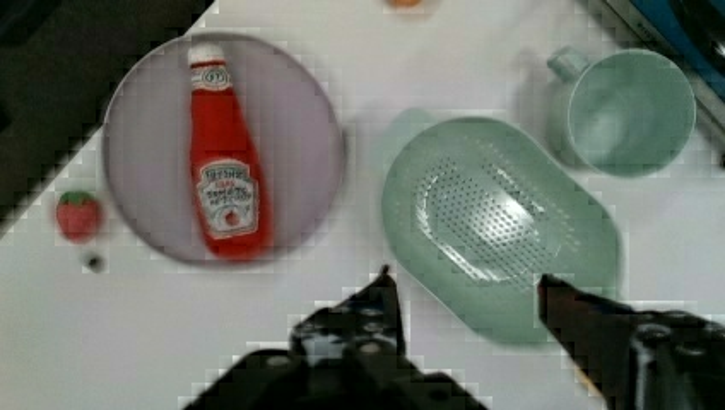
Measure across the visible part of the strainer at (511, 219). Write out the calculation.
True span ≈ 17.7 cm
Edge pixels: (438, 297), (560, 168)
Apparent span = sqrt((560 - 438)^2 + (297 - 168)^2) = 178 px
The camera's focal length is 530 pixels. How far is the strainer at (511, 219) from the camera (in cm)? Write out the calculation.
Distance from the camera = focal length * true span / apparent span = 530 * 17.7 / 178 = 52.7 cm
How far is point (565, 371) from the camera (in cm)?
57.3
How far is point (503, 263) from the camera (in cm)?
54.4
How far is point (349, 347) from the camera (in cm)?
11.0
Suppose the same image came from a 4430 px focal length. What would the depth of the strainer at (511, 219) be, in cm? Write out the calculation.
Distance from the camera = focal length * true span / apparent span = 4430 * 17.7 / 178 = 440.5 cm
